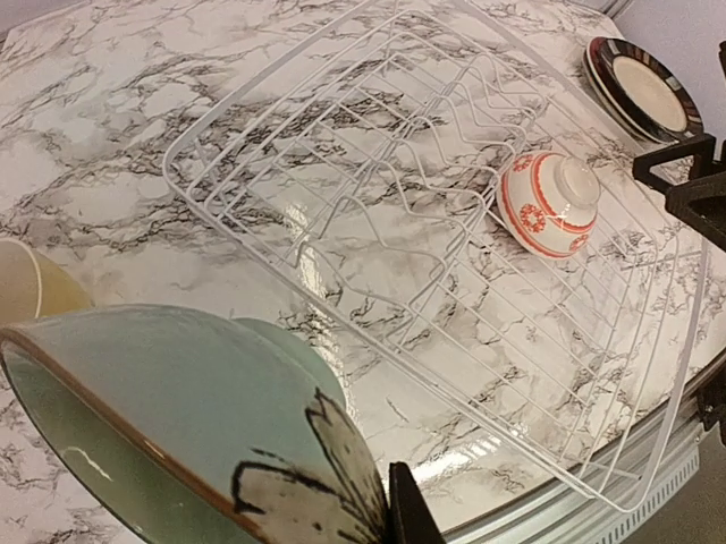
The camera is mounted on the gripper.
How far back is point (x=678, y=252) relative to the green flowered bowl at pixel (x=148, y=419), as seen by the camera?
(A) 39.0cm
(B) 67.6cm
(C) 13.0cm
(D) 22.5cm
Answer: (A)
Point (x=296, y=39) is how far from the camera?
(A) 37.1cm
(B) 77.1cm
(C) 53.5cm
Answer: (A)
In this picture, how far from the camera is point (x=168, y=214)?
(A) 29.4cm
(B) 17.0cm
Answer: (A)
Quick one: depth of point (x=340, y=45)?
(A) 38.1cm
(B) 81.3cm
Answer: (A)
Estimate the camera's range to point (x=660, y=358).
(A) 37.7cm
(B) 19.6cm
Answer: (A)
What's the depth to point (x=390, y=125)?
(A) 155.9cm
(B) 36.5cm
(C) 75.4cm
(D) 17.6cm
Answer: (B)
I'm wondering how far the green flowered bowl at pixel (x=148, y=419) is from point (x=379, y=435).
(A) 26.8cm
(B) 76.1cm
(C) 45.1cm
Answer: (A)
